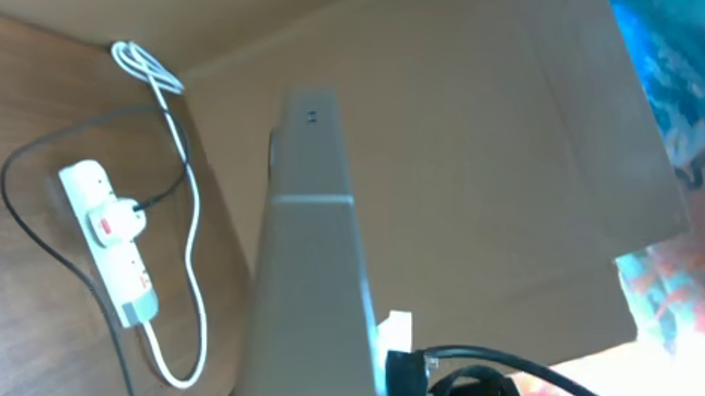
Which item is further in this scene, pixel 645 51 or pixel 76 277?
pixel 645 51

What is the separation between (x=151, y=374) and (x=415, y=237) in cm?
51.2

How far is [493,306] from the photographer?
2.994 feet

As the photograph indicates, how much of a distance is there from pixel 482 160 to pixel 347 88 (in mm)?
273

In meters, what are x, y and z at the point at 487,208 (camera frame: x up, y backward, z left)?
(-0.019, -0.892, -0.237)

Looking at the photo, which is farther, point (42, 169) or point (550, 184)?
point (550, 184)

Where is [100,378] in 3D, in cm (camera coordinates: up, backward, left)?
(-18.9, -48.6, 26.4)

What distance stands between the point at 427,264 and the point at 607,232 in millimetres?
311

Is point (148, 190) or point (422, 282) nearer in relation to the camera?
point (148, 190)

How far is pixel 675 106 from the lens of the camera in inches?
84.92

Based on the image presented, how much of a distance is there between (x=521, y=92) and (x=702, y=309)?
1.939m

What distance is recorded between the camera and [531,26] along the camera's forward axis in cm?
84.9

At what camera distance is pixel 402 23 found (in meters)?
0.868

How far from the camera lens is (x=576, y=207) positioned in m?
0.879

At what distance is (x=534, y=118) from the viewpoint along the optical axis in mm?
867

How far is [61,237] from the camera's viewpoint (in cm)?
50.1

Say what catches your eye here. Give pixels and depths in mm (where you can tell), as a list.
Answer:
- cardboard wall (488,109): 872 mm
- plug (408,378)

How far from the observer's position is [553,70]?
0.854m
